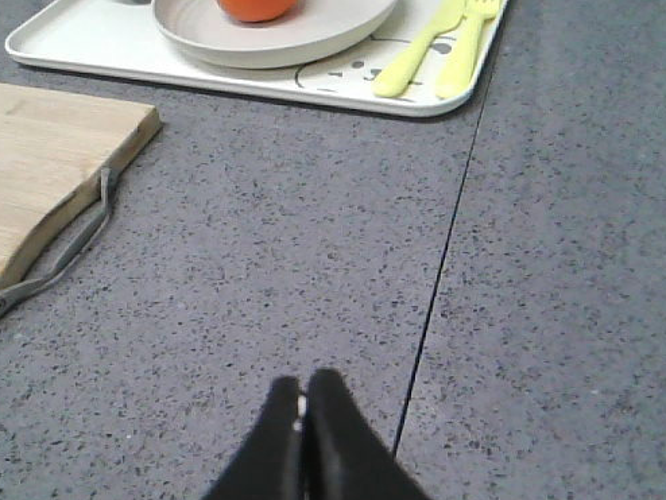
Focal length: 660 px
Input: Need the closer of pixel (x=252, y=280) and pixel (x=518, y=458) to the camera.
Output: pixel (x=518, y=458)
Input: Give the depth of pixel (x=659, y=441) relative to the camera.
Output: 26.9 cm
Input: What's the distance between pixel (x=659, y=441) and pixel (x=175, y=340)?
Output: 21.1 cm
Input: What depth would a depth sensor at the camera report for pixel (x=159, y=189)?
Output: 40.1 cm
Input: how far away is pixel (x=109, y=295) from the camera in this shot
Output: 34.0 cm
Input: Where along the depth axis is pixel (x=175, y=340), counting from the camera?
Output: 31.7 cm
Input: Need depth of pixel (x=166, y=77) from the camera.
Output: 47.8 cm
